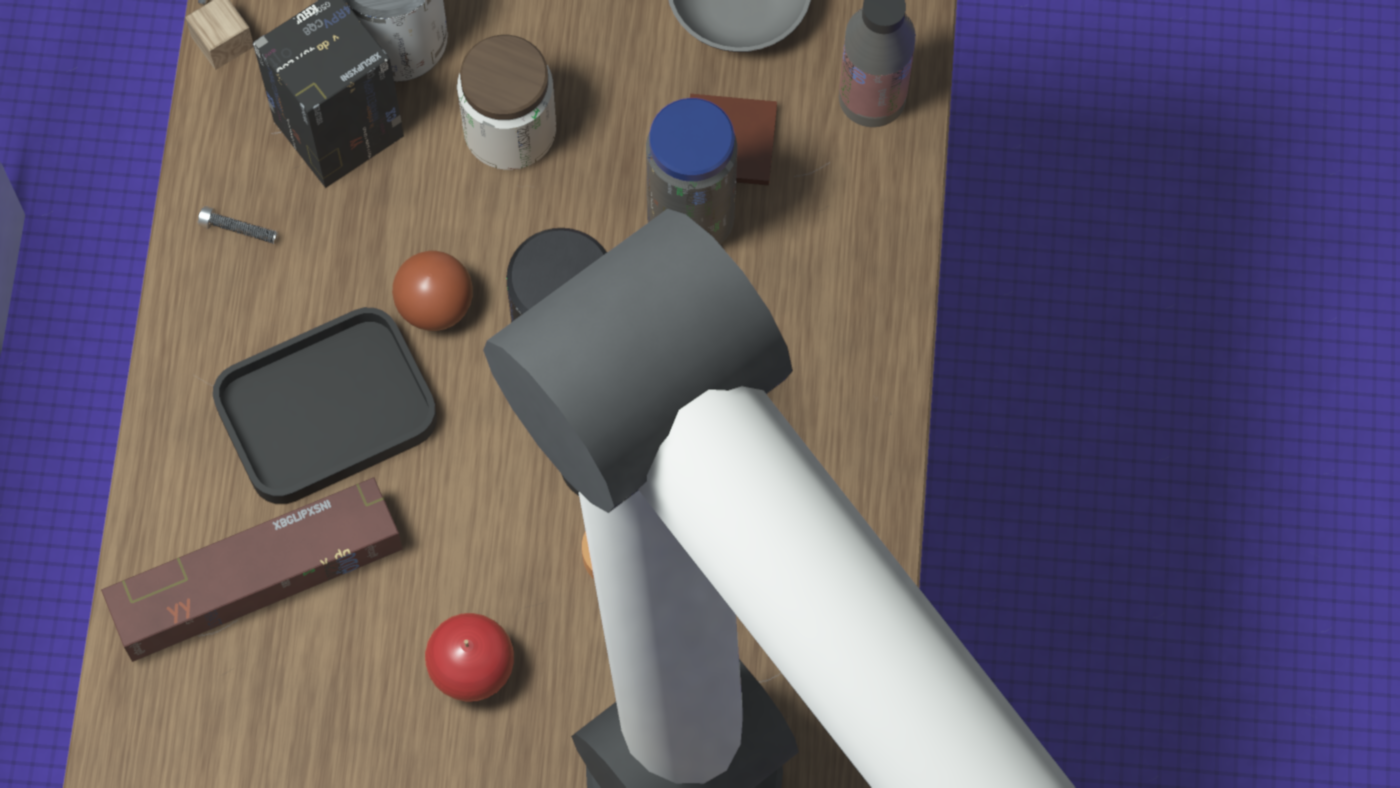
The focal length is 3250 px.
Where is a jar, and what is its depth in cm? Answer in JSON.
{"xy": [693, 165], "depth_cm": 220.4}
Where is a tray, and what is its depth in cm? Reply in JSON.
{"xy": [324, 405], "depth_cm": 229.0}
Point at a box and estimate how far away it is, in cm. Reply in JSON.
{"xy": [252, 569], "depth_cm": 221.0}
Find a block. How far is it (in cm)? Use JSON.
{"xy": [219, 32], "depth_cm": 235.8}
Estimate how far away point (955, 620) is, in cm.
293.9
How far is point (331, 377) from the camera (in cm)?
229.7
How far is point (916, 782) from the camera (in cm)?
151.3
